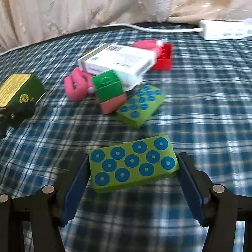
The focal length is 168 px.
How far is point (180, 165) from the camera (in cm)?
10.4
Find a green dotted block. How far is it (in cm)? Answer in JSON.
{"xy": [134, 167], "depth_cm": 10.7}
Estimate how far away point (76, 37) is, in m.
0.453
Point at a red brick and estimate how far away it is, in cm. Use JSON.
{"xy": [164, 57], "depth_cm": 25.5}
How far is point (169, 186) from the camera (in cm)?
13.9
